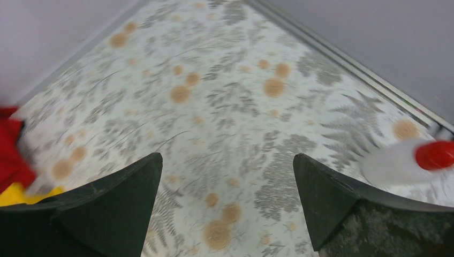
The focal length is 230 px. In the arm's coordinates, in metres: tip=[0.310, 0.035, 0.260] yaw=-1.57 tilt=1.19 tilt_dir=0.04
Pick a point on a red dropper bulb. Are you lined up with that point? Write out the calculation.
Red dropper bulb: at (434, 155)
Spot straight below the gripper: (246, 187)
Offset right in the picture ≈ 0.212 m
Offset up in the picture ≈ 0.022 m
Picture right, in the arm's axes = (cos(yaw), sin(yaw)) = (cos(-1.57), sin(-1.57)) = (0.001, -1.000)
Picture up, in the arm's axes = (-sin(yaw), cos(yaw)) = (1.000, 0.001)
Move = offset right × picture right + offset up × picture up = 0.212 × (0.001, -1.000) + 0.022 × (1.000, 0.001) = (0.022, -0.212) m
Goal = tip + move = (0.310, 0.035) + (0.022, -0.212) = (0.332, -0.177) m
Distance to move = √(0.022² + (-0.212)²) = 0.213 m
Lined up (within 0.02 m)? 0.213 ≥ 0.02, so no
